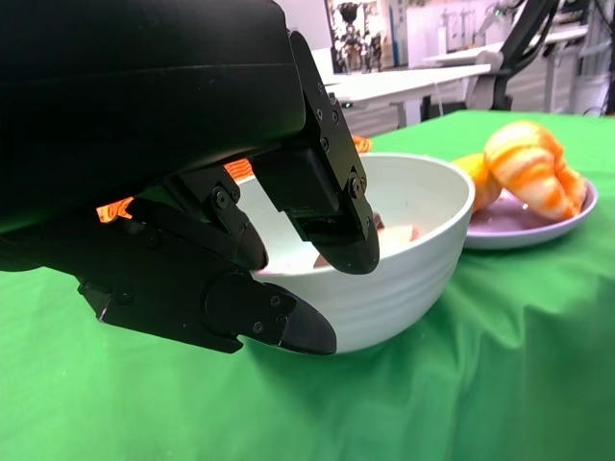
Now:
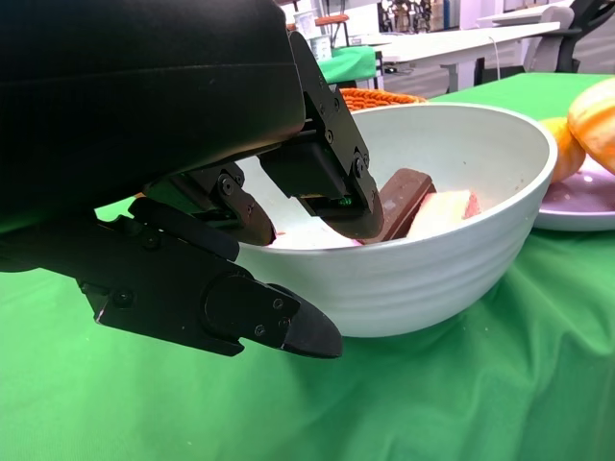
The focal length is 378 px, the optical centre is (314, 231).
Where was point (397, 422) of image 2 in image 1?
[350, 417]
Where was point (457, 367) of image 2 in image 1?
[399, 368]
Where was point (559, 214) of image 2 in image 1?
[483, 236]
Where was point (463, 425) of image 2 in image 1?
[404, 414]
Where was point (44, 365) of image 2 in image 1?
[22, 401]
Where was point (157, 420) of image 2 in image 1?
[138, 437]
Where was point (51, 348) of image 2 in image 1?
[27, 384]
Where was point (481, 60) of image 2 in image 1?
[427, 97]
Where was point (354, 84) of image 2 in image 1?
hidden
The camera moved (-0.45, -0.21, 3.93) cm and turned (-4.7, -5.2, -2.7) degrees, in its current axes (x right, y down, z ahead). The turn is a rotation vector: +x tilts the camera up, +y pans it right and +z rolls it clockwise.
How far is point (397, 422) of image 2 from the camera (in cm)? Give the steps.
Match in image 1: (350, 417)
Lens distortion: small
Corrected for the turn = (350, 417) rotated by (4.7, 5.2, 2.7) degrees = (375, 384)
Disparity in y = 384 - 422 = -38 px
Pixels from centre = 384 - 231 = 153 px
Depth = (focal length * move down - pixels from centre * move ahead) / disparity = (378 * (-0.21) - 153 * 3.93) / (-38) = (-79.38 - 601.29) / (-38) = -680.67 / (-38) = 17.9 cm
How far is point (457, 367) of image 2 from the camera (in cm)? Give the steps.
Match in image 1: (399, 368)
Lens distortion: small
Corrected for the turn = (399, 368) rotated by (4.7, 5.2, 2.7) degrees = (427, 341)
Disparity in x = 427 - 457 = -30 px
Pixels from centre = 427 - 314 = 113 px
Depth = (focal length * move right - pixels from centre * move ahead) / disparity = (378 * (-0.45) - 113 * 3.93) / (-30) = (-170.1 - 444.09) / (-30) = -614.19 / (-30) = 20.5 cm
